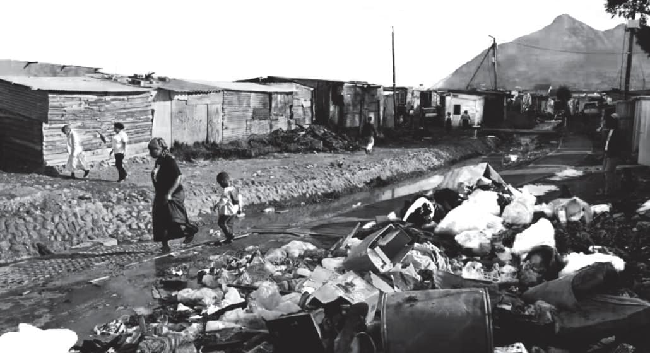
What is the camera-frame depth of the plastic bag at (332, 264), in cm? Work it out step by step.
Edges: (321, 261), (344, 260)
Actual size parallel to the image plane ≈ 25.4 cm
Apparent size = √((344 − 321)² + (261 − 260)²) = 23 px
Focal length ≈ 580 px
Depth = focal length × actual size / apparent size = 580 × 25.4 / 23 = 640.5 cm
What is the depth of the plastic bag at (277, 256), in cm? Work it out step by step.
Edges: (264, 255), (286, 255)
Actual size parallel to the image plane ≈ 27.5 cm
Apparent size = 286 − 264 = 22 px
Depth = focal length × actual size / apparent size = 580 × 27.5 / 22 = 725.0 cm
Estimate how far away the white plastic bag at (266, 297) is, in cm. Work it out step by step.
Edges: (251, 295), (281, 295)
Actual size parallel to the image plane ≈ 25.5 cm
Apparent size = 281 − 251 = 30 px
Depth = focal length × actual size / apparent size = 580 × 25.5 / 30 = 493.0 cm
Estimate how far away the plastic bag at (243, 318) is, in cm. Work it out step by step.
Edges: (222, 315), (266, 327)
Actual size parallel to the image plane ≈ 37.6 cm
Apparent size = √((266 − 222)² + (327 − 315)²) = 46 px
Depth = focal length × actual size / apparent size = 580 × 37.6 / 46 = 474.1 cm
